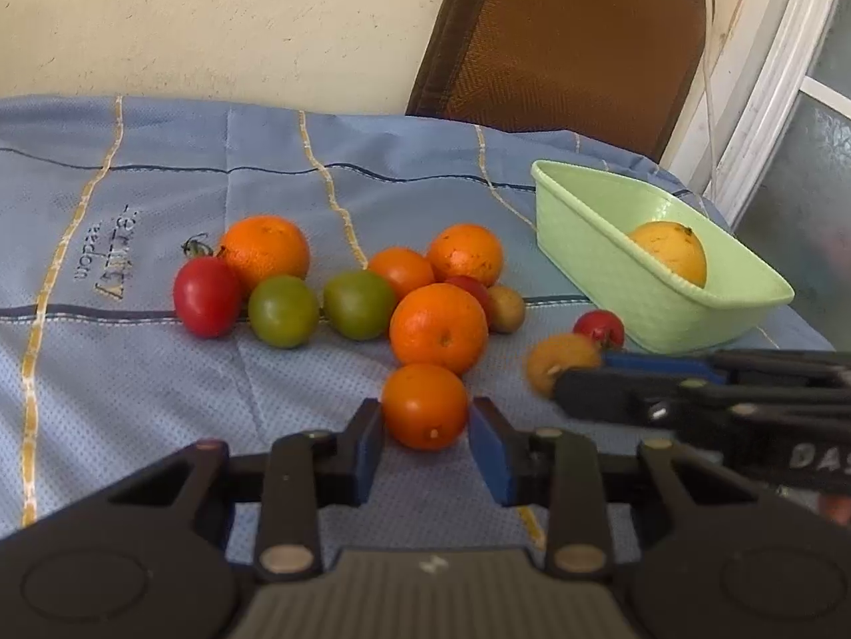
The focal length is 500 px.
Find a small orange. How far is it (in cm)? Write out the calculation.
Position in the image: (425, 405)
Edge pixels: (424, 364), (424, 451)
Span in pixels = 451 − 364 = 87 px
Actual span ≈ 2.8 cm
Depth = focal length × actual span ÷ span in pixels = 500 × 2.8 ÷ 87 = 16.1 cm
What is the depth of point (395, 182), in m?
0.371
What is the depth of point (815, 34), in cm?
42.5
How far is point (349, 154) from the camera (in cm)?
37.0
